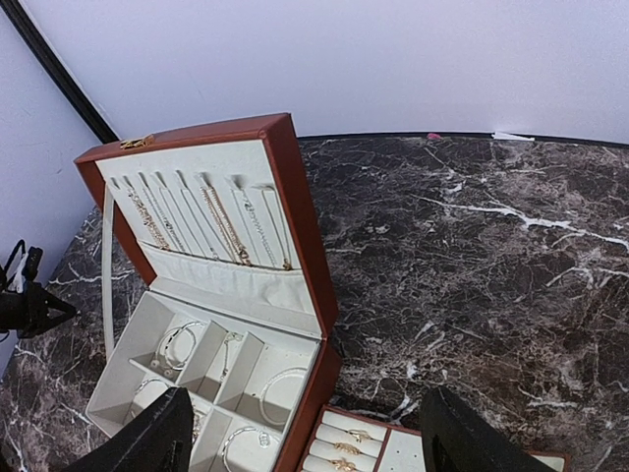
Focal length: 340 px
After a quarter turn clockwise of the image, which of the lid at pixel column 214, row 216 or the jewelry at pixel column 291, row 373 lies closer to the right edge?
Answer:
the lid
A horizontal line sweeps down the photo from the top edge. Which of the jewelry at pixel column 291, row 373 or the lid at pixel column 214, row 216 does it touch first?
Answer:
the lid
